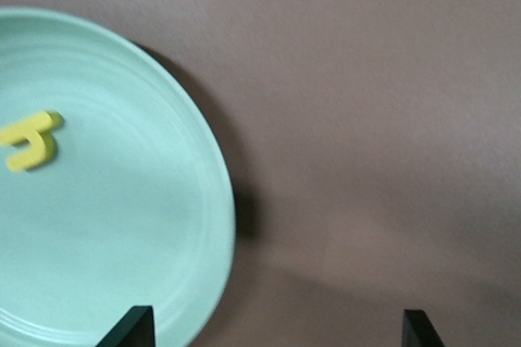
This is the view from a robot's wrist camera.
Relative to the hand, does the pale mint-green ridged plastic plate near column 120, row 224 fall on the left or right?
My answer: left.

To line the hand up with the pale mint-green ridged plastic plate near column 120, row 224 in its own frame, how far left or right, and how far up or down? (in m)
Go 0.093 metres to the left and 0.026 metres up.

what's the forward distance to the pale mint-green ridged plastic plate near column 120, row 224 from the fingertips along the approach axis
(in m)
0.072 metres ahead.

